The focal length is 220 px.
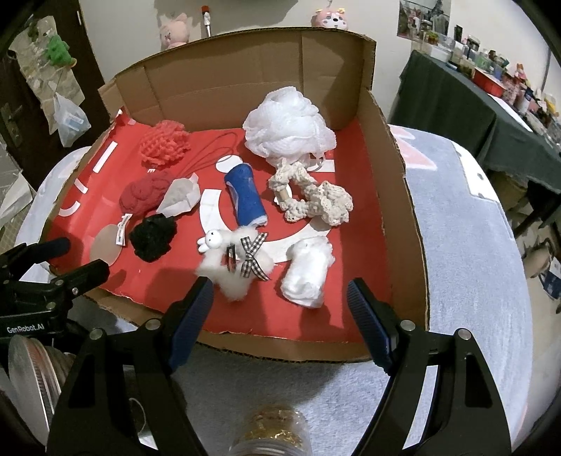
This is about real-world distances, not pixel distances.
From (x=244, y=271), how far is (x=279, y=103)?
162 mm

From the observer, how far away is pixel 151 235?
0.540 feet

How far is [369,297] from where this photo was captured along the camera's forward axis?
89 mm

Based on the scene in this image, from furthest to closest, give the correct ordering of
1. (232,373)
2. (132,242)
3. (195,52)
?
(195,52), (132,242), (232,373)

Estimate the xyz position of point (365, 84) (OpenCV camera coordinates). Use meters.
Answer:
(0.097, -0.155, 0.191)

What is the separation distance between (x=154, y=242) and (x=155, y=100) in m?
0.227

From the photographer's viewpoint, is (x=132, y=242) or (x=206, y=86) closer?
(x=132, y=242)

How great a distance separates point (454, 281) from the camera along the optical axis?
147 mm

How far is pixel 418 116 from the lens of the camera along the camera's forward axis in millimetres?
765

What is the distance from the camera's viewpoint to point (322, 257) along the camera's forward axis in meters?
0.152

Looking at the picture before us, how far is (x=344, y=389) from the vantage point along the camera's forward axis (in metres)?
0.116

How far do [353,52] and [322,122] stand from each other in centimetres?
9.6

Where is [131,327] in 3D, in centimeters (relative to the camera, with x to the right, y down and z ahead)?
(-13.4, 9.5, 14.6)

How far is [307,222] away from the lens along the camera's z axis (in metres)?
0.193

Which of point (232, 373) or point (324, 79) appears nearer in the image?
point (232, 373)

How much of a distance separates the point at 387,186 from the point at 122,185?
31.4 centimetres

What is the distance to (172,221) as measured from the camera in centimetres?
17.6

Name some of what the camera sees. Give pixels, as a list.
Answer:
- desk (473,218)
